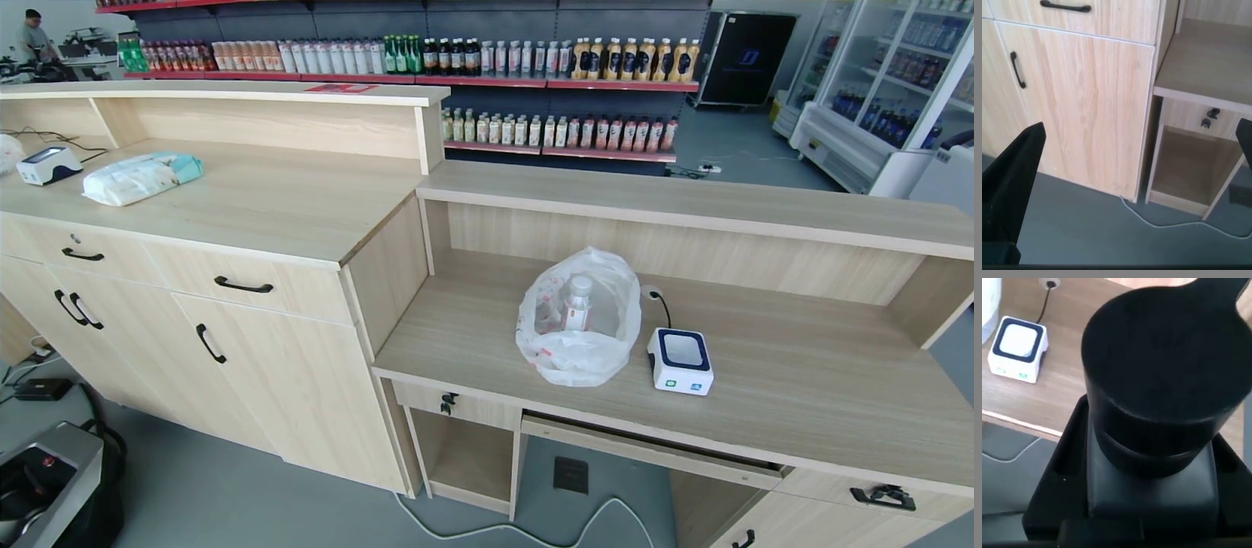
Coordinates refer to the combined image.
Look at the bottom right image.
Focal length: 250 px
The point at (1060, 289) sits 57 cm from the camera.
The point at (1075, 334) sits 54 cm from the camera.
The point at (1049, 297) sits 56 cm from the camera.
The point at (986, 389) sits 47 cm from the camera.
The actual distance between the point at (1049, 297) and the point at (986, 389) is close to 26 cm.
